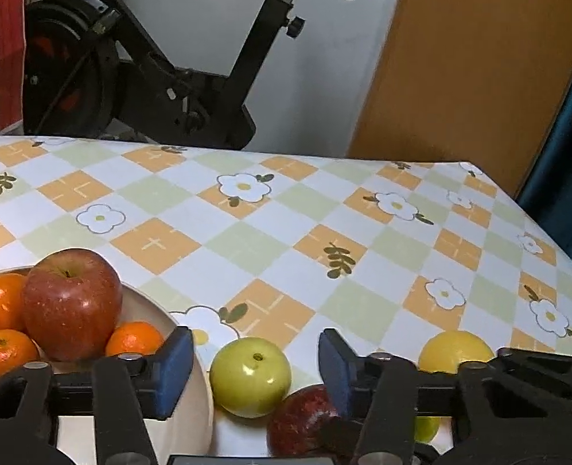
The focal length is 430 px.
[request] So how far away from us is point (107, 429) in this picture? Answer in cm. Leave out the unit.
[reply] 6.9
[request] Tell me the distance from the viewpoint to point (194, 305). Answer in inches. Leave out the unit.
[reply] 11.7
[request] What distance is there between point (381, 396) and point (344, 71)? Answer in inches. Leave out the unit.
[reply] 48.8
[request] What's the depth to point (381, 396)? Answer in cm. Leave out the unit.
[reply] 8.4
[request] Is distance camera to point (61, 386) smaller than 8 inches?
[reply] yes
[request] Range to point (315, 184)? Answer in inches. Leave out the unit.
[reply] 18.9
